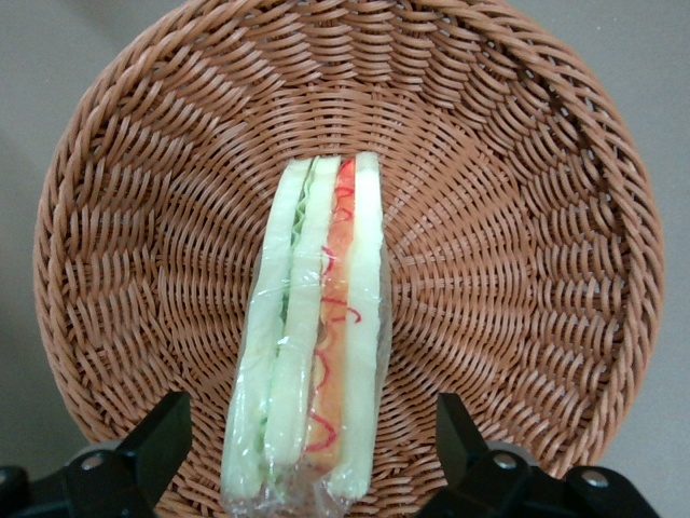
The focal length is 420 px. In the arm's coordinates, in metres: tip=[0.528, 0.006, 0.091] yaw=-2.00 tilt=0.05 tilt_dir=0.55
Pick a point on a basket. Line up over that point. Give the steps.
Basket: pixel (519, 215)
Spot straight below the gripper: (316, 398)
Offset right in the picture ≈ 0.102 m
Offset up in the picture ≈ 0.069 m
Picture right, in the arm's axes = (cos(yaw), sin(yaw)) = (cos(-2.00), sin(-2.00)) = (-0.416, -0.909)
Picture up, in the arm's axes = (-sin(yaw), cos(yaw)) = (0.909, -0.416)
Move = offset right × picture right + offset up × picture up = 0.102 × (-0.416, -0.909) + 0.069 × (0.909, -0.416) = (0.020, -0.121) m
New position = tip + move = (0.528, 0.006) + (0.020, -0.121) = (0.548, -0.115) m
Length of the move = √(0.020² + (-0.121)²) = 0.123 m
Lined up to begin with (within 0.02 m)? 0.123 ≥ 0.02, so no
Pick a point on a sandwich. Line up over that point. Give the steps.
Sandwich: pixel (313, 346)
Spot straight below the gripper: (316, 398)
Offset right in the picture ≈ 0.000 m
Offset up in the picture ≈ 0.025 m
Picture right, in the arm's axes = (cos(yaw), sin(yaw)) = (cos(-2.00), sin(-2.00)) = (-0.416, -0.909)
Picture up, in the arm's axes = (-sin(yaw), cos(yaw)) = (0.909, -0.416)
Move = offset right × picture right + offset up × picture up = 0.000 × (-0.416, -0.909) + 0.025 × (0.909, -0.416) = (0.023, -0.010) m
New position = tip + move = (0.528, 0.006) + (0.023, -0.010) = (0.551, -0.004) m
Length of the move = √(0.023² + (-0.010)²) = 0.025 m
Lined up to begin with (within 0.02 m)? 0.025 ≥ 0.02, so no
